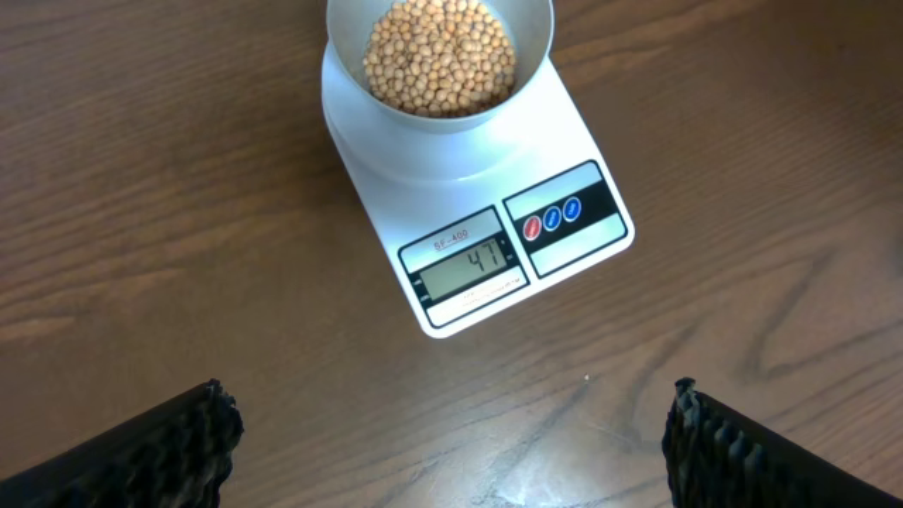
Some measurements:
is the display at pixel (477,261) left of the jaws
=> no
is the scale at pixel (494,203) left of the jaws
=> no
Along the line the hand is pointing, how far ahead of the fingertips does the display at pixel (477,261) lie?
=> 19 centimeters
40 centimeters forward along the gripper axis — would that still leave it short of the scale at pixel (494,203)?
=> no
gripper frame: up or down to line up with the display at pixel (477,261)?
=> down
